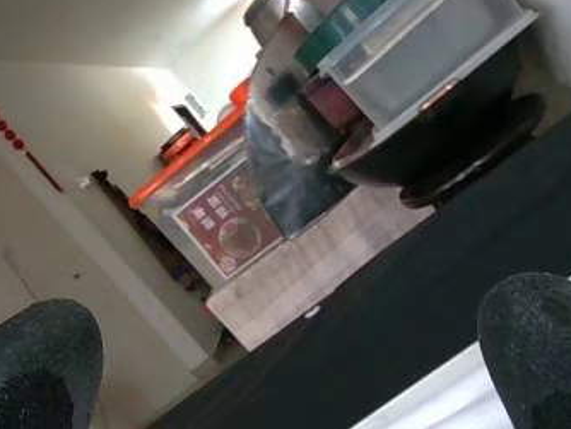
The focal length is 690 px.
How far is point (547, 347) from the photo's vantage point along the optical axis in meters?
0.084

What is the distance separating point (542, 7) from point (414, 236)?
38.7 centimetres

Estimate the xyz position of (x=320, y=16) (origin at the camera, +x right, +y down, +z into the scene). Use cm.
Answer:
(6.1, -35.8, 129.4)

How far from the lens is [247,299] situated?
140.8cm

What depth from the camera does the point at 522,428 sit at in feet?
0.304

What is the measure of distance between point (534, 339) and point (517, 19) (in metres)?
0.947

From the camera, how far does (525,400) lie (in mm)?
90

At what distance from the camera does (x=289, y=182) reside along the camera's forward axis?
1.353m

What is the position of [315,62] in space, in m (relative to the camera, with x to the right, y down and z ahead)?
(0.042, -0.224, 1.055)

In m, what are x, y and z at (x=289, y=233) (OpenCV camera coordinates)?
(0.005, 0.039, 1.368)

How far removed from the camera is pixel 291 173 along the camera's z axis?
1.352 metres

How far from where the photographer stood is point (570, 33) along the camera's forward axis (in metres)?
0.936

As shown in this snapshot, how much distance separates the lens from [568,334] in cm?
8.2

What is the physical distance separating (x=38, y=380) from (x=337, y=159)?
1093 mm

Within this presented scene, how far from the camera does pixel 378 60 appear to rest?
3.253 feet
